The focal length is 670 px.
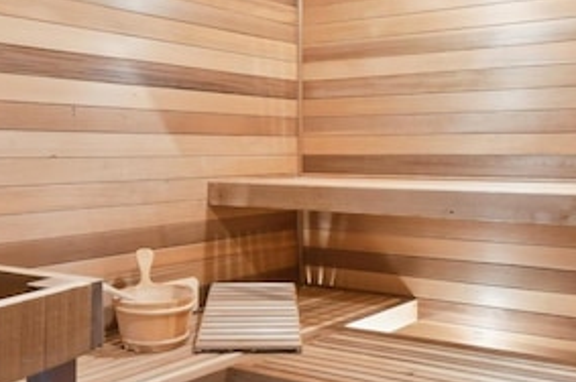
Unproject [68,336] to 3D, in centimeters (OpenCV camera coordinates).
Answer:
(-29, 19, 92)

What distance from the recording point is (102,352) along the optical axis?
213 centimetres

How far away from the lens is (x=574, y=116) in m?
2.36

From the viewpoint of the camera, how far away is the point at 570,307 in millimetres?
2453

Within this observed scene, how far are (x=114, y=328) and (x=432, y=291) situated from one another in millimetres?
1240

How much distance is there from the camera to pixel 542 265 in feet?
8.20

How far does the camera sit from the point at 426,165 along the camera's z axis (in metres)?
2.70

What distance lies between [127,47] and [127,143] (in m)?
0.33

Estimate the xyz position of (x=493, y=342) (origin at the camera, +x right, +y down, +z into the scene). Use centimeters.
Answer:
(79, 57, 261)

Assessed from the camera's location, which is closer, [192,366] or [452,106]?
[192,366]

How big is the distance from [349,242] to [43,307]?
2162mm

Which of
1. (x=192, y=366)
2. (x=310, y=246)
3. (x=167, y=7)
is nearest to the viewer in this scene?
(x=192, y=366)

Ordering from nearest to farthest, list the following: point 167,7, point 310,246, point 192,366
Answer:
point 192,366 < point 167,7 < point 310,246

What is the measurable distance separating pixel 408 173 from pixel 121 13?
129 centimetres

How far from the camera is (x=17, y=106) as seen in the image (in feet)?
6.44

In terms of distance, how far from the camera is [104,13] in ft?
7.15

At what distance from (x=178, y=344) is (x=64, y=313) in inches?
50.7

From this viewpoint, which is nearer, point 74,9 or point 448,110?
point 74,9

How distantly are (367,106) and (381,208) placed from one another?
74 centimetres

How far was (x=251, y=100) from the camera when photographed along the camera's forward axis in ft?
9.16

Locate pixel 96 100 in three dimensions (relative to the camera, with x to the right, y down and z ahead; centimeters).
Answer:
(-63, -30, 218)

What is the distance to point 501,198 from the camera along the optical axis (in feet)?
6.53

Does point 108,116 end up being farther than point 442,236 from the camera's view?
No
